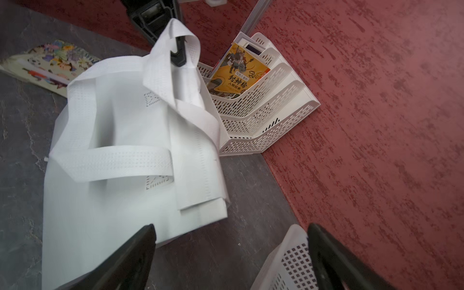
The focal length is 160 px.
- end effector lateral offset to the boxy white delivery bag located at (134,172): Left by 8.2 centimetres.
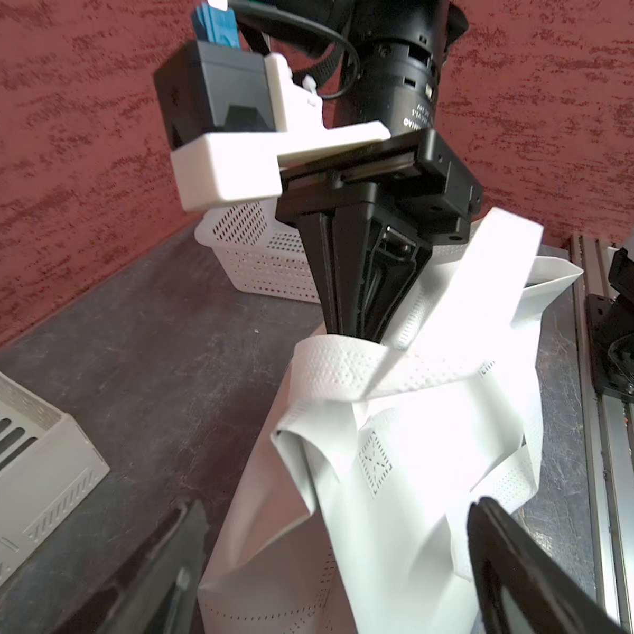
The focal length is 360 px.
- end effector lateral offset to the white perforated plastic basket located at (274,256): Left by 8.0 centimetres.
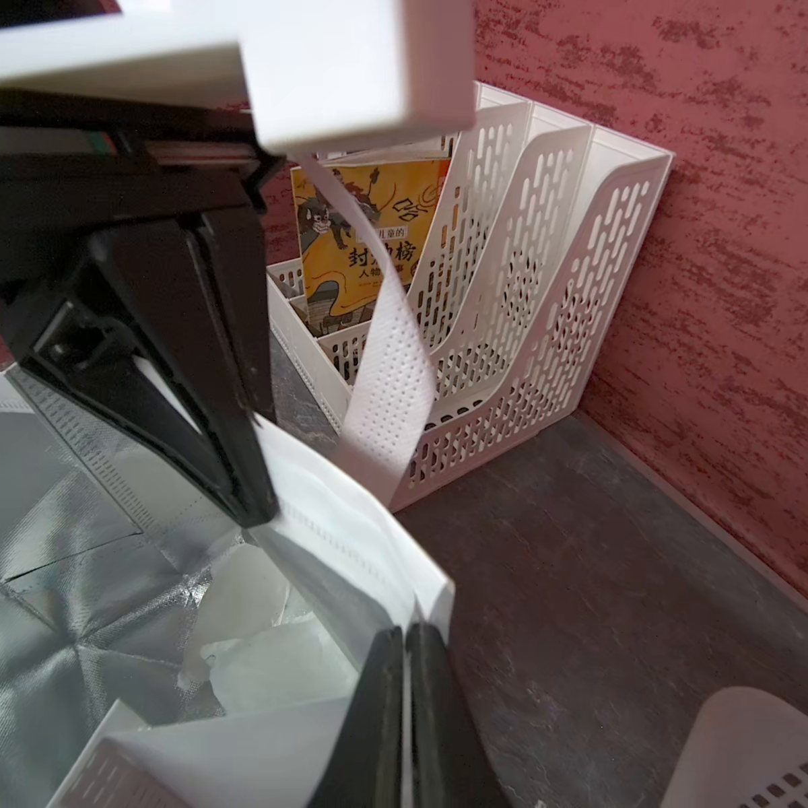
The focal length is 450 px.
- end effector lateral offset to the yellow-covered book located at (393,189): Left by 1.2 centimetres.
